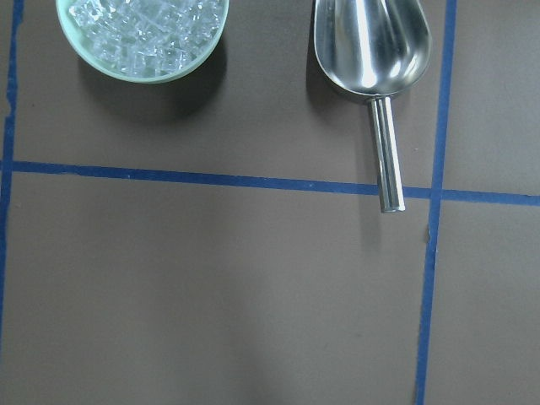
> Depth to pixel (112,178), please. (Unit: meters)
about 0.362 meters
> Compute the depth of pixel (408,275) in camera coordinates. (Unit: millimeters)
about 369 millimeters
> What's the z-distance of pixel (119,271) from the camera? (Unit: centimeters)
about 36.4 centimeters
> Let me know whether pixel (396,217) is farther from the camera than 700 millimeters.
no
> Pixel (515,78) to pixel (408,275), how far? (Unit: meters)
about 0.212 meters
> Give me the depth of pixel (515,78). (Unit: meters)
about 0.367 meters
